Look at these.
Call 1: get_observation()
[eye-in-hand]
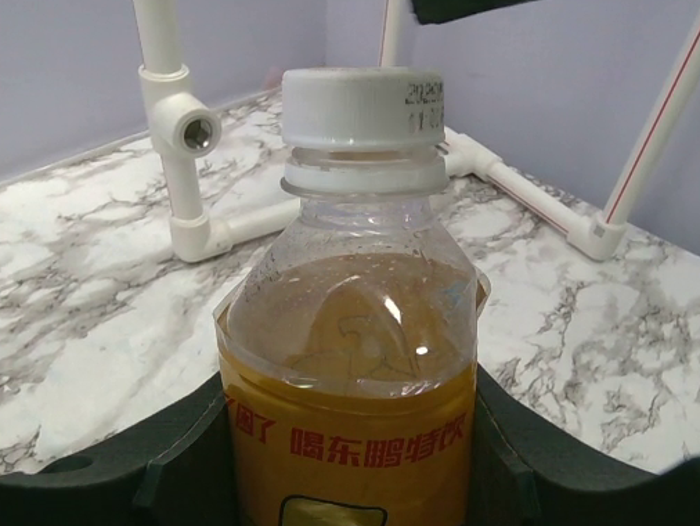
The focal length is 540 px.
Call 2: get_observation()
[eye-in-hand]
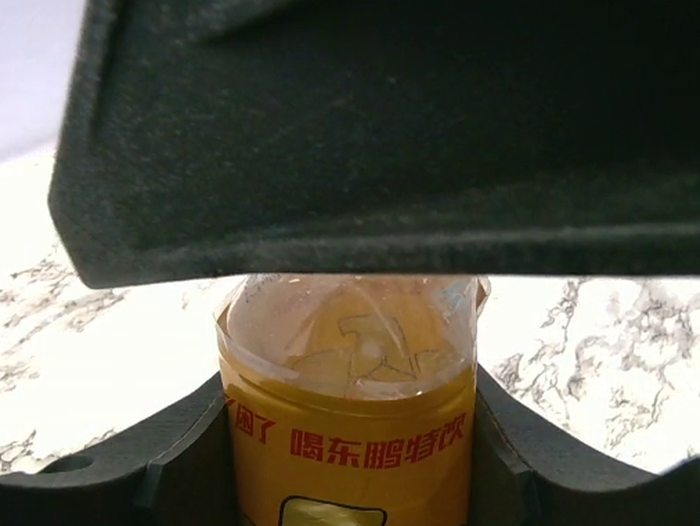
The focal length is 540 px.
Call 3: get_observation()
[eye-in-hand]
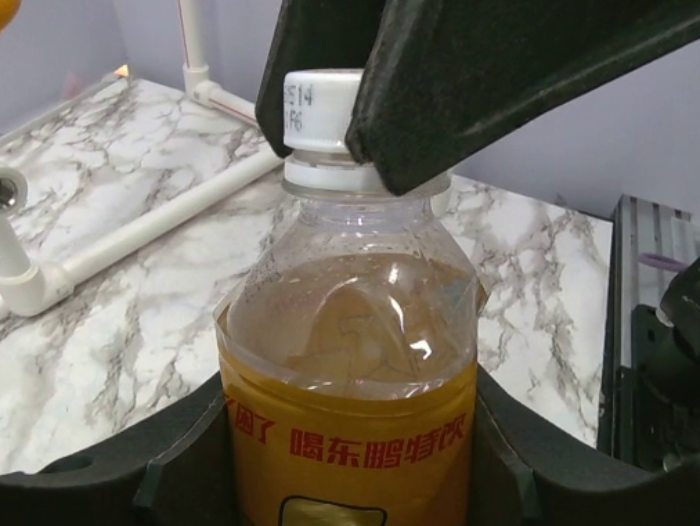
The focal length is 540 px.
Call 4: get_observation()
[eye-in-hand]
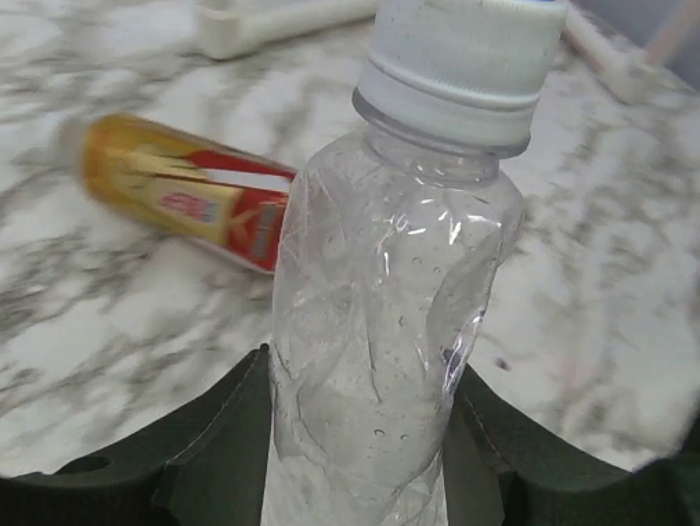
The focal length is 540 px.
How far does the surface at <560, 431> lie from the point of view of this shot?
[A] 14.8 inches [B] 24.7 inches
A
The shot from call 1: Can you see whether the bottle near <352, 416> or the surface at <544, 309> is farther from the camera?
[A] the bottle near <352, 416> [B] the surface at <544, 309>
B
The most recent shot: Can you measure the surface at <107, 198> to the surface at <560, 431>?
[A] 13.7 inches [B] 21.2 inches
A
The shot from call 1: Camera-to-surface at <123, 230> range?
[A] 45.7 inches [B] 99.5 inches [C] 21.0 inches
C
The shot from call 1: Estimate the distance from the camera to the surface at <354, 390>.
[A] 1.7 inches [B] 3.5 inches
B
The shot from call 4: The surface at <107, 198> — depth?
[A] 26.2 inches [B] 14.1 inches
B
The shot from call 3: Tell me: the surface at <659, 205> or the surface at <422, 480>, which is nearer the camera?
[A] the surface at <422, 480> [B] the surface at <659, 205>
A
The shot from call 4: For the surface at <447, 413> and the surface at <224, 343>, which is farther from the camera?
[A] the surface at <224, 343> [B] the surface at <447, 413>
A
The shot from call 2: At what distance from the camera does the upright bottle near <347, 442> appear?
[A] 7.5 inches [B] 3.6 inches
B
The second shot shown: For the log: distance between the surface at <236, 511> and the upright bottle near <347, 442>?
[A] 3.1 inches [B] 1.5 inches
B
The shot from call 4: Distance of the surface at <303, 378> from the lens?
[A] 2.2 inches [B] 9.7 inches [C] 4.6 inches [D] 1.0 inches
C
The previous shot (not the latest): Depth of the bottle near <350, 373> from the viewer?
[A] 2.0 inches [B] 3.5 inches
B
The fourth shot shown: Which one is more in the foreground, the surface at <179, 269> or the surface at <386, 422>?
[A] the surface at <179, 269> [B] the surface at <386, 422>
B
